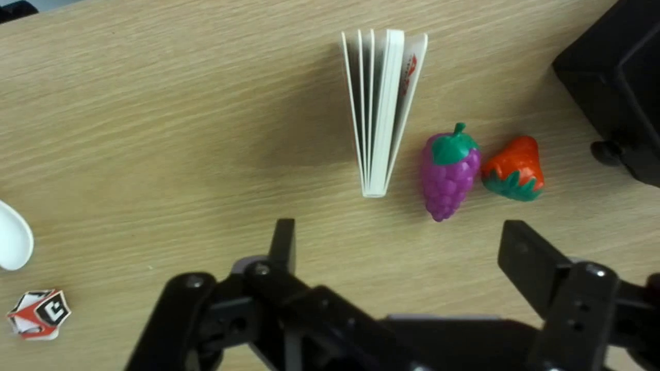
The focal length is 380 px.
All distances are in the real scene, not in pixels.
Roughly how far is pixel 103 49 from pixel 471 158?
28.8 centimetres

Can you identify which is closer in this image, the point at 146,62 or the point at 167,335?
the point at 167,335

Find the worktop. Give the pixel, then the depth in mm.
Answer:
(170, 159), 321 mm

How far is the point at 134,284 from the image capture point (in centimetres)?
36.8

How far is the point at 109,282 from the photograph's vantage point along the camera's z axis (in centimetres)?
36.8

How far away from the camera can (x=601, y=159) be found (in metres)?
0.28

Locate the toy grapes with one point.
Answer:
[448, 178]

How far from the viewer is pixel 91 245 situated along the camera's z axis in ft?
1.16

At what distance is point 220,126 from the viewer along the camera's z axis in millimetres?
311

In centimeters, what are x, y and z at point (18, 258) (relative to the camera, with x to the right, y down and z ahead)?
(-29.1, 6.7, 35.4)

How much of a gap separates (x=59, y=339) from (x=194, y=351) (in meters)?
0.42

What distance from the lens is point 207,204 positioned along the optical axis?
1.104 feet

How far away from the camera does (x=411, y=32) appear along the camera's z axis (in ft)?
0.93

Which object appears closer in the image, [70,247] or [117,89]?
[117,89]

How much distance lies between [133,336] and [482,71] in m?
0.42

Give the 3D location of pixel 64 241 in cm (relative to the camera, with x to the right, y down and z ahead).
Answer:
(-24.7, 5.1, 35.2)

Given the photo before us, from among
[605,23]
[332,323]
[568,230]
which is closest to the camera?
[332,323]

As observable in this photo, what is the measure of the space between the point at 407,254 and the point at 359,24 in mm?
204

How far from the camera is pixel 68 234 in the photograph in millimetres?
349
